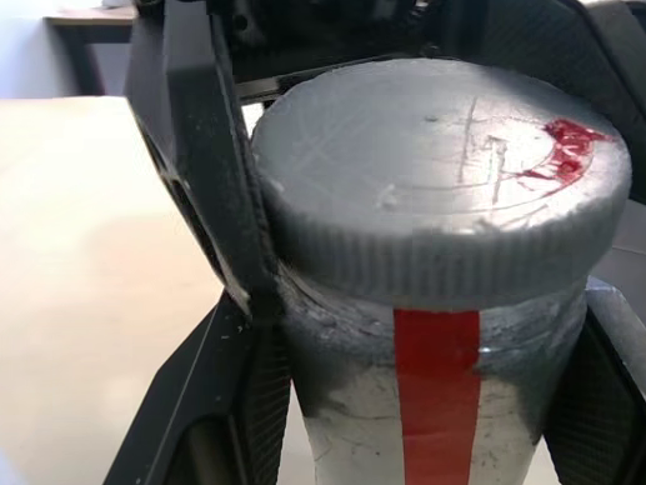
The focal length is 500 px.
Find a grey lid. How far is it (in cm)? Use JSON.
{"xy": [429, 184], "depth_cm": 5.5}
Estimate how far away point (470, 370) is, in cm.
5.9
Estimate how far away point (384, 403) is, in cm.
6.3
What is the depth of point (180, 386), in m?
0.062
